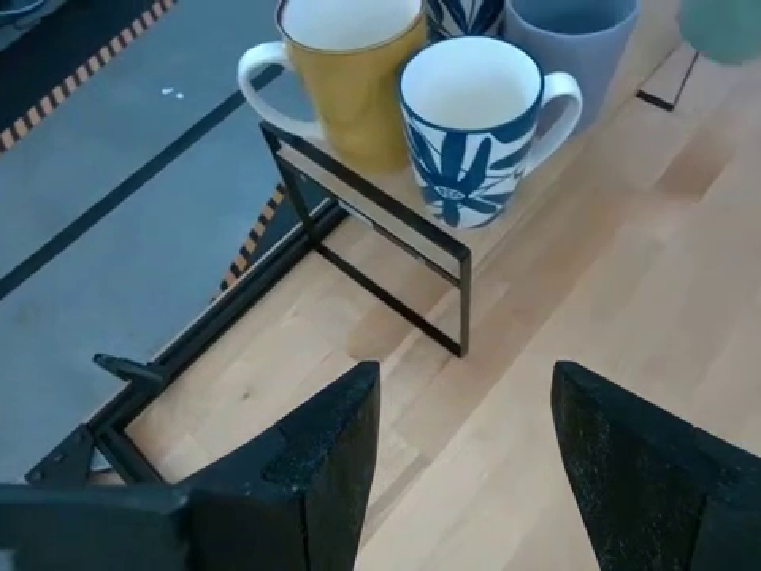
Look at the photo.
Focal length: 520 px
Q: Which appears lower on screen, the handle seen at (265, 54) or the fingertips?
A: the fingertips
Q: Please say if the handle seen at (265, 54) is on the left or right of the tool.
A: left
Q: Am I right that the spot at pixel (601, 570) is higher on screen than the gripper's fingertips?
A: no
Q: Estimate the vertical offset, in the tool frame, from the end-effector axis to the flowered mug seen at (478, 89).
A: up by 64 mm
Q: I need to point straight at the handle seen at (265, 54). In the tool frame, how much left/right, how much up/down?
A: left by 110 mm and up by 86 mm
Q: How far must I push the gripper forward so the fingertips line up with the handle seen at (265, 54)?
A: approximately 267 mm
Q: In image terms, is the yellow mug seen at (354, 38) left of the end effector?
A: yes
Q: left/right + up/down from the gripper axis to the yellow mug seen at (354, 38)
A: left by 51 mm and up by 95 mm
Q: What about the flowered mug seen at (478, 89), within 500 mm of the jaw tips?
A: yes
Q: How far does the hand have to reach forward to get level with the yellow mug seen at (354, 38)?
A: approximately 259 mm
